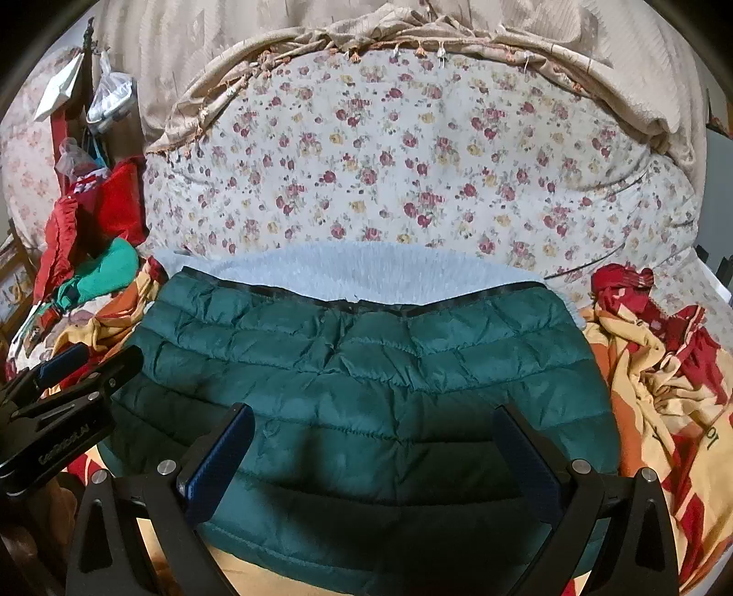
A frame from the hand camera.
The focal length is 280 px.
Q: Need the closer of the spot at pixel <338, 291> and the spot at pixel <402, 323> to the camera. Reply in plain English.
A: The spot at pixel <402, 323> is closer to the camera.
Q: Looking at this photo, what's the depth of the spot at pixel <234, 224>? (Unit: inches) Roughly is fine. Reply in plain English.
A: Depth: 21 in.
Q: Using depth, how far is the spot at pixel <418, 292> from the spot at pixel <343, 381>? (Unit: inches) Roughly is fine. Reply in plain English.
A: It's about 10 in.
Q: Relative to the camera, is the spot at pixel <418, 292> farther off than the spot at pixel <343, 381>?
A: Yes.
